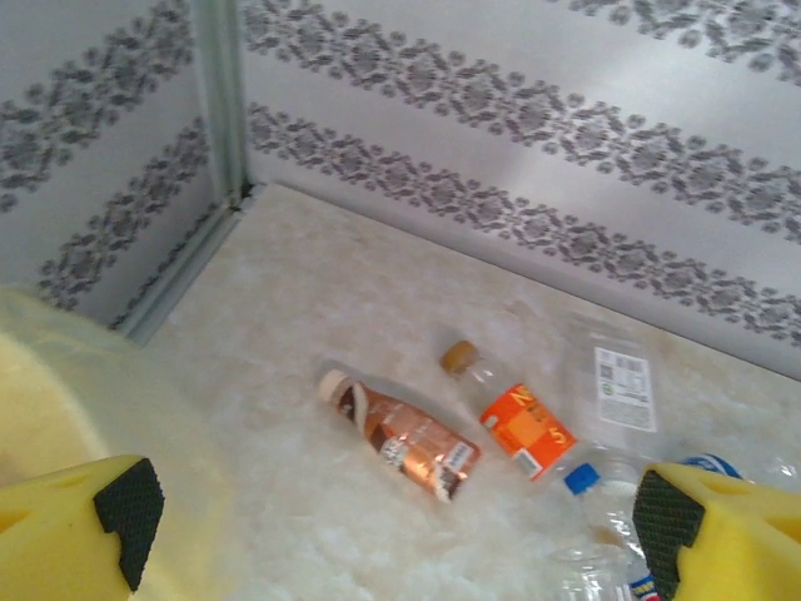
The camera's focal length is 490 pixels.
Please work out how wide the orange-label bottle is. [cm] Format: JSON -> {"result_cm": 7.5}
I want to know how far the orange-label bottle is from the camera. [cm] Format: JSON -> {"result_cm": 45.1}
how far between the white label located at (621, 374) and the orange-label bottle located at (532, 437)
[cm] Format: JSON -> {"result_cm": 13.7}
